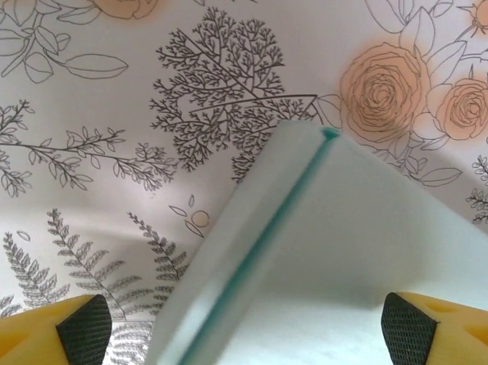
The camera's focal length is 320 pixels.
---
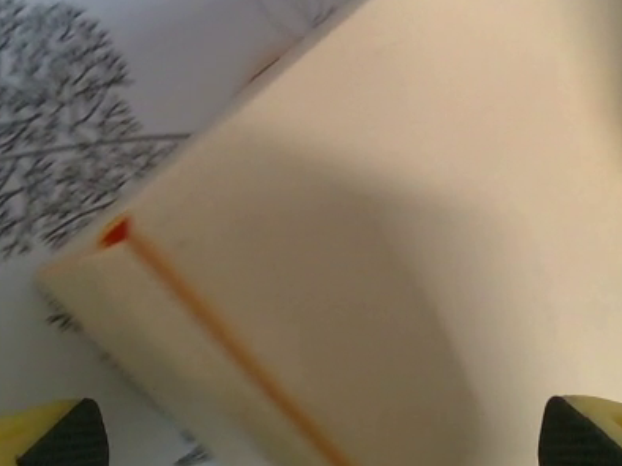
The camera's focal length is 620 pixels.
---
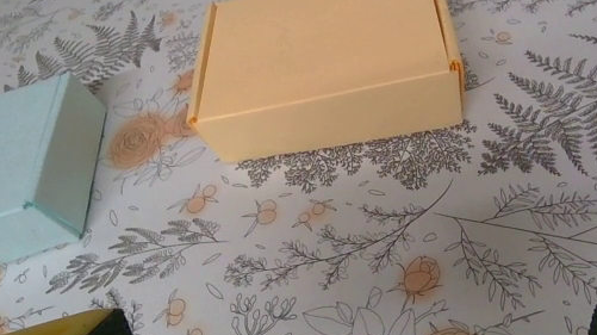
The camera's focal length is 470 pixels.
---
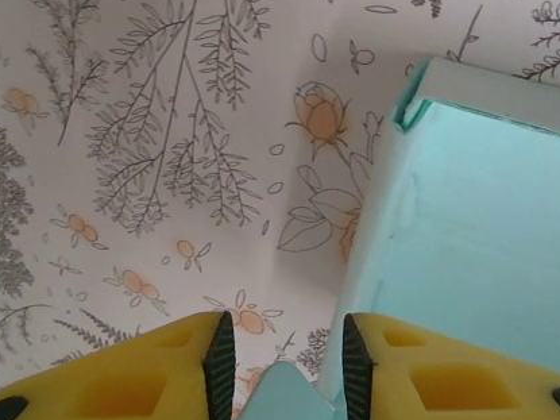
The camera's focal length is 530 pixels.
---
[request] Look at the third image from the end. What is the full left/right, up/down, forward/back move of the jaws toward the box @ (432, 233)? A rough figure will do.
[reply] right by 2 cm, up by 2 cm, forward by 2 cm
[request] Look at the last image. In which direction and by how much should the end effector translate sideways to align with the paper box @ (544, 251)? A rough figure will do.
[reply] right by 8 cm
